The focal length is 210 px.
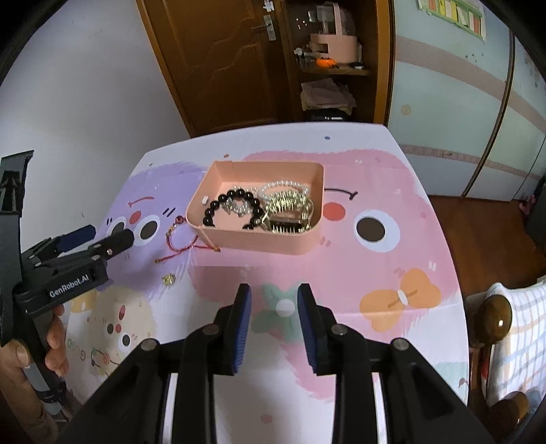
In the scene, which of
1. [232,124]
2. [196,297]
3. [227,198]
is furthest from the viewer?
[232,124]

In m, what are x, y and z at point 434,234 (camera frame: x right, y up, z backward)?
(0.235, 0.002, -0.237)

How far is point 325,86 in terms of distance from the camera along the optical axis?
3.254ft

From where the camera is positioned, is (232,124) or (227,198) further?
(232,124)

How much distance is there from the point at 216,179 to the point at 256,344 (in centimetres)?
25.6

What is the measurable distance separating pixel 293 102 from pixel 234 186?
4.138ft

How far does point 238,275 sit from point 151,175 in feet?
1.187

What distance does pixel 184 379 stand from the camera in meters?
0.050

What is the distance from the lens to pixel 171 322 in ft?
0.748

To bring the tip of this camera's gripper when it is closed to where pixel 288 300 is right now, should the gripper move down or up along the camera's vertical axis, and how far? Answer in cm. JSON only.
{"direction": "down", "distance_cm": 3.7}

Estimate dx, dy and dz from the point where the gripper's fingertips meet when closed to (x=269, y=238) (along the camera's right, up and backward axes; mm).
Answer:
(-6, 33, -104)

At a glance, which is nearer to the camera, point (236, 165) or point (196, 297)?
point (196, 297)

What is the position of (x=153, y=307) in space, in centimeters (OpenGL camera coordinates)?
(-16.6, -10.0, -24.2)

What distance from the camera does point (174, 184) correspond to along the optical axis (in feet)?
1.250

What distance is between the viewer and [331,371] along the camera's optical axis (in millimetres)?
64

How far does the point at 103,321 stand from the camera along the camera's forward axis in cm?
23.6

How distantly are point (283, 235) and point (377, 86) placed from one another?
2.563 ft

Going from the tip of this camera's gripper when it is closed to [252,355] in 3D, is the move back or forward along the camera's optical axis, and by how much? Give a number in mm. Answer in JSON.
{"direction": "forward", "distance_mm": 67}

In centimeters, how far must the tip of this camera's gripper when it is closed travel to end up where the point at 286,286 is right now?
11.1

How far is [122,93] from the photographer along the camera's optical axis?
739 millimetres

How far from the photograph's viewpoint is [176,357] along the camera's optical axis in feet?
0.216

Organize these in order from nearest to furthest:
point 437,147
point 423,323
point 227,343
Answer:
point 227,343
point 423,323
point 437,147

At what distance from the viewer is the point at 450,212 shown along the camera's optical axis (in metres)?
0.971

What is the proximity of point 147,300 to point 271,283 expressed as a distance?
7.12 inches

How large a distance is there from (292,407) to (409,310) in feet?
0.547

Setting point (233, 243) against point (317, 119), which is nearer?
point (233, 243)

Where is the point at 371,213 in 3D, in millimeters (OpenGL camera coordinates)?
(140, 31, -274)
